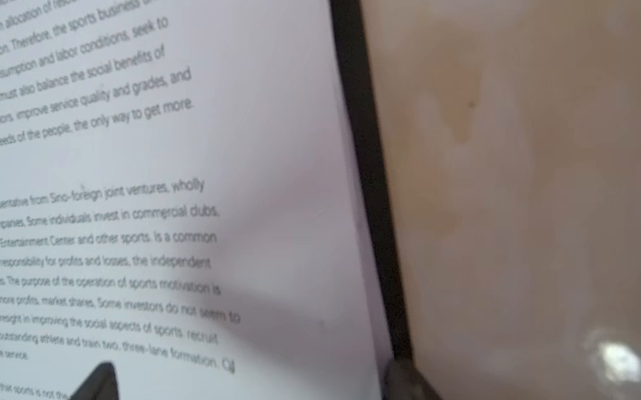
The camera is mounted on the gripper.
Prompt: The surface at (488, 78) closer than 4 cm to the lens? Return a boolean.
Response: False

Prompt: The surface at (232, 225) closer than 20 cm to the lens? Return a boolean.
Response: True

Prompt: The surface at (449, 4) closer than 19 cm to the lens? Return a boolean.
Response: True

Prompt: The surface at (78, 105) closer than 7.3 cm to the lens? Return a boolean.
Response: False

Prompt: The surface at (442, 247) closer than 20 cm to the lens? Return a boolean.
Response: True

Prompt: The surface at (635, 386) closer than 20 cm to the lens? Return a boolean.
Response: True

